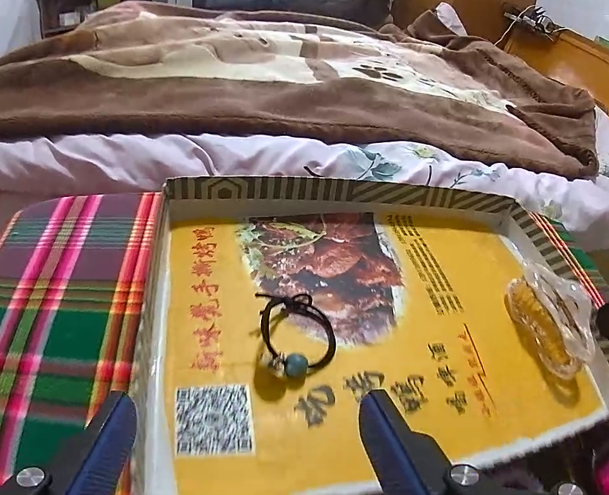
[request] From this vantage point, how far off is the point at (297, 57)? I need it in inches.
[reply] ~36.9 inches.
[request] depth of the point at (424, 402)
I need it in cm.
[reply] ~20.5 centimeters.
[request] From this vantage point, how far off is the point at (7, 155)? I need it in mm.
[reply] ~412 millimeters.
